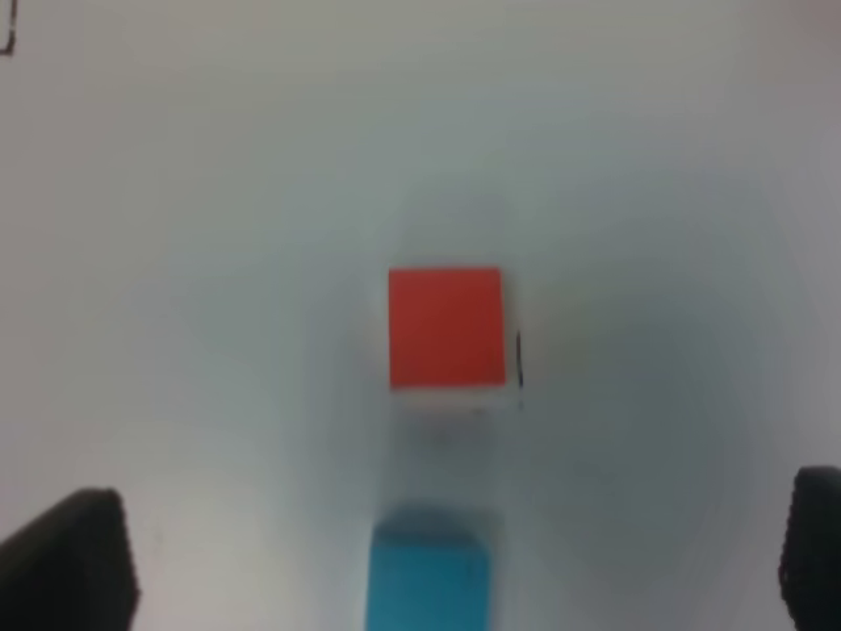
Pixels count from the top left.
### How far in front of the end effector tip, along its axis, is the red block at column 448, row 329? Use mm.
about 149 mm

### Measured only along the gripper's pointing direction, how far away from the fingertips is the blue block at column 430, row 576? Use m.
about 0.11 m

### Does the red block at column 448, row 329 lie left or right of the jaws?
right

